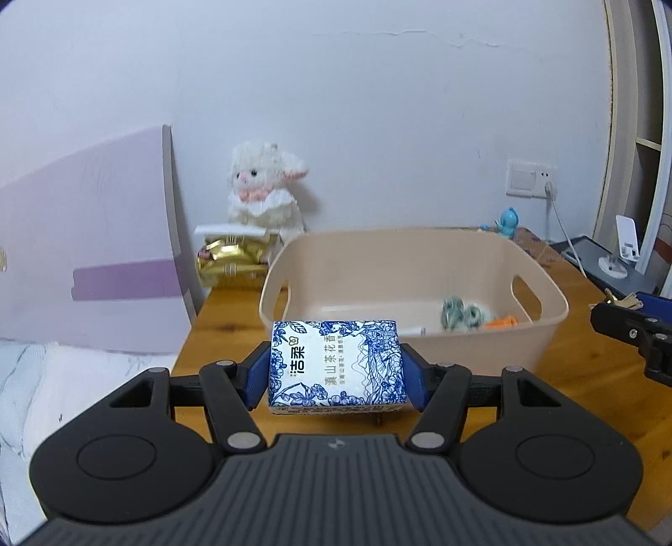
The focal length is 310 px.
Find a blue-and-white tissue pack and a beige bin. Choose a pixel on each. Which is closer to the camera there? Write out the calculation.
Blue-and-white tissue pack: pixel (336, 362), depth: about 13.4 cm
Beige bin: pixel (542, 310), depth: about 28.7 cm
Comparison: 13.4 < 28.7
Closer: blue-and-white tissue pack
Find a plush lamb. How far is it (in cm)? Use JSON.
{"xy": [262, 190], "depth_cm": 55.1}
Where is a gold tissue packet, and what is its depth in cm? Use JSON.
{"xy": [231, 261], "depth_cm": 49.7}
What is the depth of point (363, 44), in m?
0.514
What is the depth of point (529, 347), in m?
0.233
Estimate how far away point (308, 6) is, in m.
0.464
